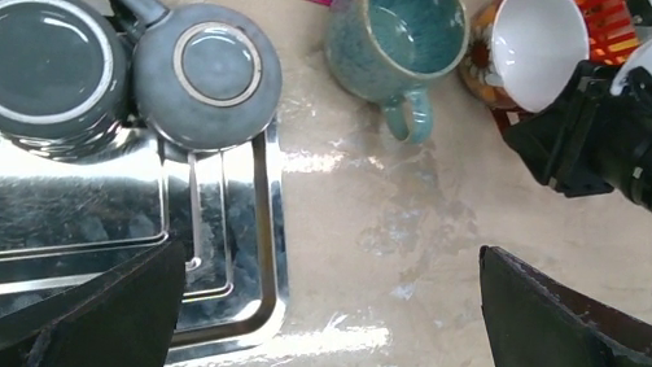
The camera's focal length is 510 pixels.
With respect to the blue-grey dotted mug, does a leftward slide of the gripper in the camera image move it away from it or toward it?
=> Away from it
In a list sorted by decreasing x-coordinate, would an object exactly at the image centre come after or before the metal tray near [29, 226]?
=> Before
